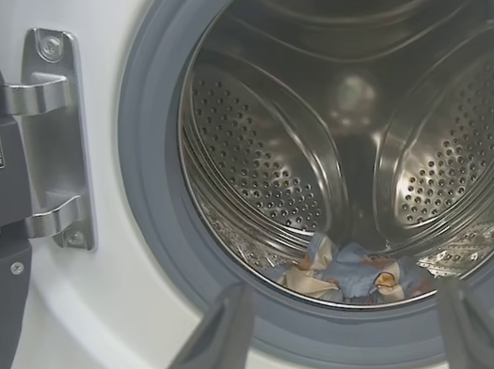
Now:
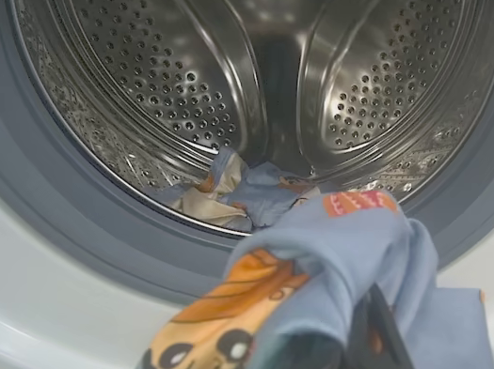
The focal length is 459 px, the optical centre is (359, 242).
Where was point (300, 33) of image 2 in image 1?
[375, 133]
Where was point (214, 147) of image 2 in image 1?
[303, 229]
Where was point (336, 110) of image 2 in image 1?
[407, 191]
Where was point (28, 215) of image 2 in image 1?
[193, 298]
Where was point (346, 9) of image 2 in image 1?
[413, 110]
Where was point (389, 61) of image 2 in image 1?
[451, 147]
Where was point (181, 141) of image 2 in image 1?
[278, 226]
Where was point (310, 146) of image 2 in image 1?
[385, 223]
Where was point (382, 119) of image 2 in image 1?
[448, 196]
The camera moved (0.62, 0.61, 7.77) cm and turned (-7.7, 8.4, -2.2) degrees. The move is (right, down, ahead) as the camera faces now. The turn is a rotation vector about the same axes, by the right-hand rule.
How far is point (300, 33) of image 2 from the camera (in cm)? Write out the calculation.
In image 1: (375, 133)
Lens distortion: small
Without the rotation = (375, 133) rotated by (7.7, -8.4, 2.2) degrees = (312, 64)
Disparity in y = 64 − 33 = 31 px
Pixels from centre = 64 − 242 = -178 px
Depth = (focal length × move down − pixels from centre × move ahead) / disparity = (459 × 0.61 − (-178) × 7.77) / 31 = (279.99 − (-1383.06)) / 31 = 1663.05 / 31 = 53.6 cm
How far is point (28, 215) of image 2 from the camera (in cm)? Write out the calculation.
In image 1: (193, 298)
Lens distortion: too large to triangulate
Depth ≈ 24.2 cm
